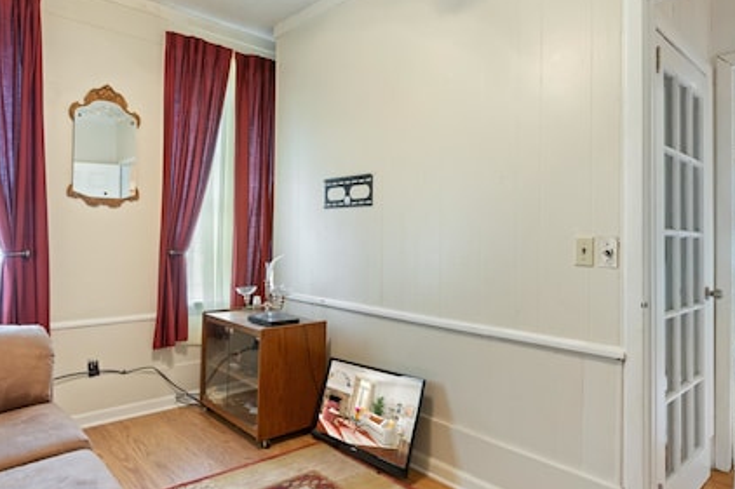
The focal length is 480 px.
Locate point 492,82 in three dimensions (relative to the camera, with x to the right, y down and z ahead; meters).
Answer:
(0.56, -0.74, 2.19)

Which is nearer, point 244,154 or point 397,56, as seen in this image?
point 397,56

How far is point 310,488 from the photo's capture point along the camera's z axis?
2214 millimetres

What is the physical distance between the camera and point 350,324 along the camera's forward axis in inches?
114

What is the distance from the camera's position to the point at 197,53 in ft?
10.7

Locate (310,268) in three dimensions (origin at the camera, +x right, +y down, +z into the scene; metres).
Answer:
(-0.39, 0.16, 3.21)

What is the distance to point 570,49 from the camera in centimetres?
194

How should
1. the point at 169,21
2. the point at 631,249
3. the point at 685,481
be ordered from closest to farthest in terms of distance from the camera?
the point at 631,249 < the point at 685,481 < the point at 169,21

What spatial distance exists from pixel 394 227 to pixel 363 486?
1312mm

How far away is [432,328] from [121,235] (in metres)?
2.07

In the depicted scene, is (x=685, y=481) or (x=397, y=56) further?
(x=397, y=56)

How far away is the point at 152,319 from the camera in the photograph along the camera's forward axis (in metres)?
3.16

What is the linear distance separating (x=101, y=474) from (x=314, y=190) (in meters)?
2.11

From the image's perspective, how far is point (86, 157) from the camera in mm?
2906

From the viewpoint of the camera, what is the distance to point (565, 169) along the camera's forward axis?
6.42 ft

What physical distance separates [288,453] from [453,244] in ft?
4.74

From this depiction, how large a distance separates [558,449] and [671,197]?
1.17 m

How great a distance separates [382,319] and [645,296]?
1.34m

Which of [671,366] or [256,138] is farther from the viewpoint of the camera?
[256,138]

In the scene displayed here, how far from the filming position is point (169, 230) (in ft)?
10.3

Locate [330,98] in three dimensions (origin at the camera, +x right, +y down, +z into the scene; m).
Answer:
(-0.25, -0.94, 3.08)

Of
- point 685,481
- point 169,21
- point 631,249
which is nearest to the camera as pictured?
point 631,249

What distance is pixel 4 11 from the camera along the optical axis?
251 centimetres
